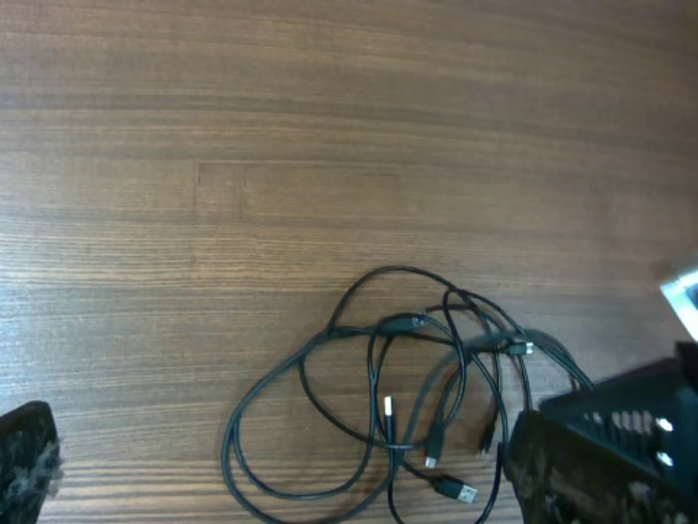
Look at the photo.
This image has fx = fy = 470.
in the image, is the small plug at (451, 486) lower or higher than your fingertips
The small plug at (451, 486) is lower in the image.
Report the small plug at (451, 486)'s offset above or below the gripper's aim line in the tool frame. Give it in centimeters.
Shift 23.0 cm down.
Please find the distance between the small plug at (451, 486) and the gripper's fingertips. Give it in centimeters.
Estimated at 30.9 cm.
